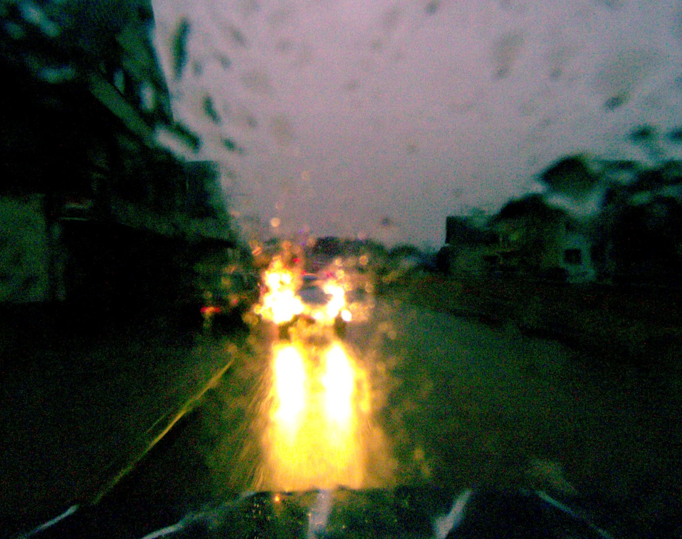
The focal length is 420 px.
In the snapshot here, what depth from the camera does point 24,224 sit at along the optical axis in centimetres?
976

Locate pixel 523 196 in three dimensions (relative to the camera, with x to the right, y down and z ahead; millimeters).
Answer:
(20637, -8103, 48785)

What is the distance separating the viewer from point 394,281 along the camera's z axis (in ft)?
87.4

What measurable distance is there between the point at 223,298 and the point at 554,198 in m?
47.4

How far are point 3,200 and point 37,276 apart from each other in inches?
76.1

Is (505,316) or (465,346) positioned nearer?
(465,346)

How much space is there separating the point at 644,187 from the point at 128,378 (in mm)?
37567

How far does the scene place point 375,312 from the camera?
16.1m

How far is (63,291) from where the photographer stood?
9.88 metres

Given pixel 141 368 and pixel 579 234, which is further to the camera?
pixel 579 234

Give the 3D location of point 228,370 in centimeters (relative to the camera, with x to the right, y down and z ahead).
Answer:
(-202, 182, 743)

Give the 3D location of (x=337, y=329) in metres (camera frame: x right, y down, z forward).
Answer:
(-0.10, 1.69, 11.71)

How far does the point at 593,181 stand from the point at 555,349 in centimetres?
3405

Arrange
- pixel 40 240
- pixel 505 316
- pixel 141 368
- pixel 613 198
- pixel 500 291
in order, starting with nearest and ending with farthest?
pixel 141 368
pixel 40 240
pixel 505 316
pixel 500 291
pixel 613 198

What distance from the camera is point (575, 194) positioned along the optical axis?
129ft

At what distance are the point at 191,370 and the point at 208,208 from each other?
23029 millimetres

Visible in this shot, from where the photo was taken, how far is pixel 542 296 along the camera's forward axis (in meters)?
11.3

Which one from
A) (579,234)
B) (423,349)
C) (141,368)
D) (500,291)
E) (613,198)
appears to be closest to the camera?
(141,368)

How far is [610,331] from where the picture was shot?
27.6 ft

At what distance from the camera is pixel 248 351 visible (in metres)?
9.35

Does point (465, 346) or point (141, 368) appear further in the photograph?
point (465, 346)

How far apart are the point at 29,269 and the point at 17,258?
1.34 ft

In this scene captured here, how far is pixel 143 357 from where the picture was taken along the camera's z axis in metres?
8.32
